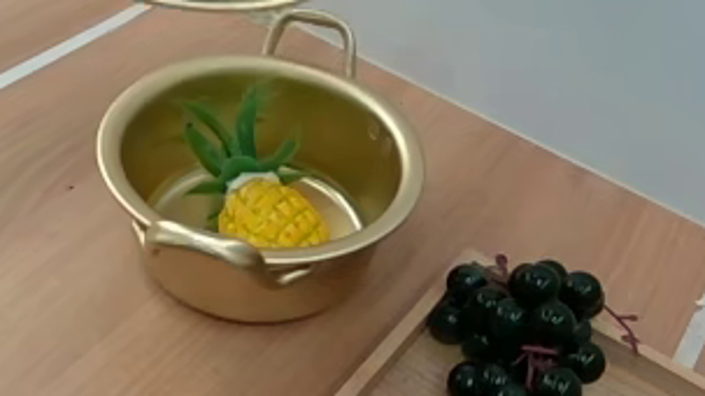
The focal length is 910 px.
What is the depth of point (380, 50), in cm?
65.7
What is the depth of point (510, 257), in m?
0.538
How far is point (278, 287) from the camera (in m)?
0.425
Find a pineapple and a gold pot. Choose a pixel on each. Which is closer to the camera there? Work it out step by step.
Pineapple: pixel (261, 213), depth ≈ 45.2 cm
Gold pot: pixel (359, 157), depth ≈ 52.3 cm
Comparison: 45.2 < 52.3
Closer to the camera: pineapple
